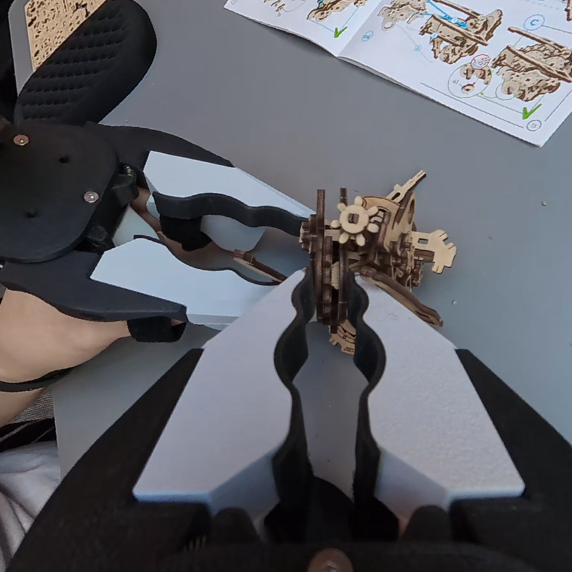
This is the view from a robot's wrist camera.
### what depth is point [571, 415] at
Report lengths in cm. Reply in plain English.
Along the camera's viewing axis, point [571, 415] is 13.8 centimetres out.

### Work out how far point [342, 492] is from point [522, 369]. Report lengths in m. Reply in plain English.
The distance separating point [342, 492] and point [522, 369] is roughly 0.100 metres.

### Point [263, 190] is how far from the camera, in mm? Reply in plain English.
From where the picture was taken, point [263, 190] is about 199 millimetres away.

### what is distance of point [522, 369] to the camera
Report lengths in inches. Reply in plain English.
From the lens, point [522, 369] is about 6.0 inches away.

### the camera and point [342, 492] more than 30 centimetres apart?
no

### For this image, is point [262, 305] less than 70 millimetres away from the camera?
no

